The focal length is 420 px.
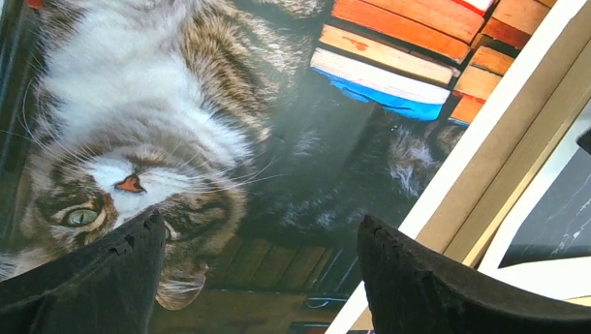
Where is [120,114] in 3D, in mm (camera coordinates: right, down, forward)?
(-66, -20, 153)

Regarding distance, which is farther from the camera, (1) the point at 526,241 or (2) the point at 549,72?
(1) the point at 526,241

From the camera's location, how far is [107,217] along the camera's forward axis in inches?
6.88

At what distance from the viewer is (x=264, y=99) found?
0.569 feet

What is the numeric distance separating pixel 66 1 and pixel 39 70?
0.025 meters

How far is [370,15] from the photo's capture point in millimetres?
171

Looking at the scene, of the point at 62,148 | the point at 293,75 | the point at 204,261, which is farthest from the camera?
the point at 204,261

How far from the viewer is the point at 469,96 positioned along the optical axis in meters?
0.220

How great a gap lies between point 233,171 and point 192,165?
0.065 ft

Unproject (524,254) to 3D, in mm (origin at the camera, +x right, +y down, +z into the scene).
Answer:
(186, 71, 352)

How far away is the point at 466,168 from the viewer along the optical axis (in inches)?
9.97

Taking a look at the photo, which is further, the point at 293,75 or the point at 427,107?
the point at 427,107

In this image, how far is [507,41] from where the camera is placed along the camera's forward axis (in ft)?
0.685

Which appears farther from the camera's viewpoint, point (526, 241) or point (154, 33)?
point (526, 241)

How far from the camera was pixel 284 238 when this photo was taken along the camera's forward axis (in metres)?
0.225

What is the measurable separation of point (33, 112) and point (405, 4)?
149 millimetres

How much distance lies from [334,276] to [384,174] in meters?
0.077

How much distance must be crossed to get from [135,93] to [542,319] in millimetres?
140

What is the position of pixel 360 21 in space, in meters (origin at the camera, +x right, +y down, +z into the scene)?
(0.026, -0.059, 0.171)

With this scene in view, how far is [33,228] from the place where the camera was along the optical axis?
0.164 meters

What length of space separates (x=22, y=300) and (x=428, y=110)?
0.631 ft

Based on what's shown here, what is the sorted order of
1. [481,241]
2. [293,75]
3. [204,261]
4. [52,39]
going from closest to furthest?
1. [52,39]
2. [293,75]
3. [204,261]
4. [481,241]

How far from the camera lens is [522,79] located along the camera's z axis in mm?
228
